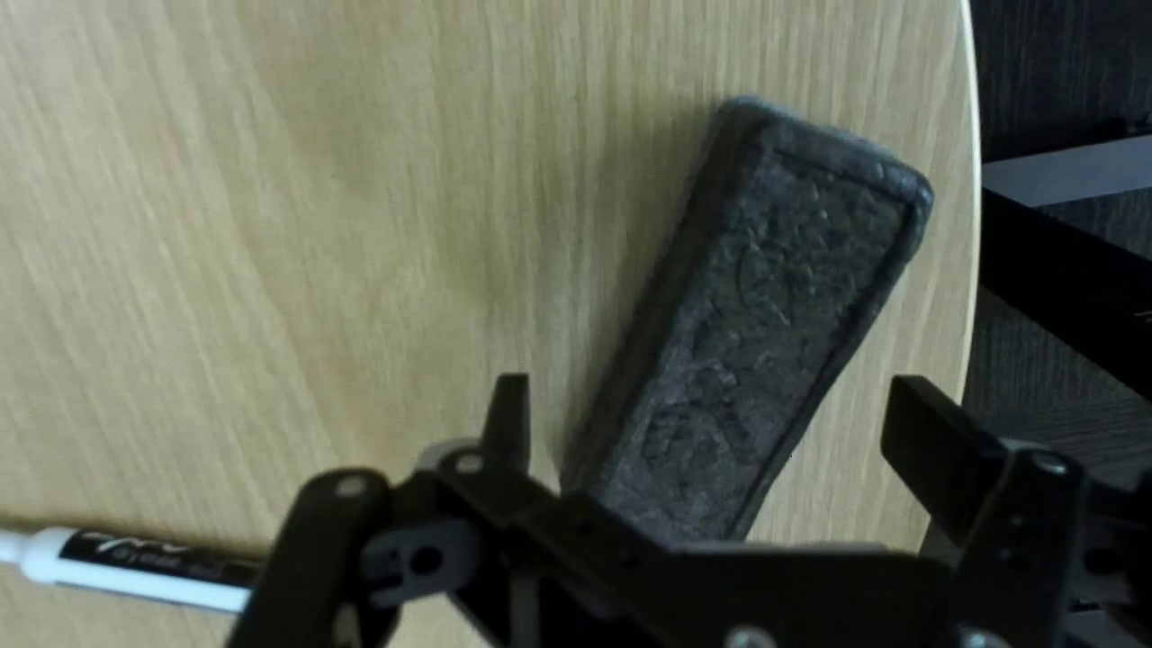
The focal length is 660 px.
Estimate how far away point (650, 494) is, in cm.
17.7
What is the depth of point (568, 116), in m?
0.165
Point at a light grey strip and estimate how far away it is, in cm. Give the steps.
Location: (1102, 169)
Edges: (1065, 149), (1074, 200)
Apparent size = sqrt((1074 - 1065)^2 + (200 - 149)^2) = 52 px
Real size: about 7.2 cm
Distance from the camera = focal length * real size / apparent size = 660 * 7.2 / 52 = 91.4 cm
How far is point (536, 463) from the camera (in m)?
0.208
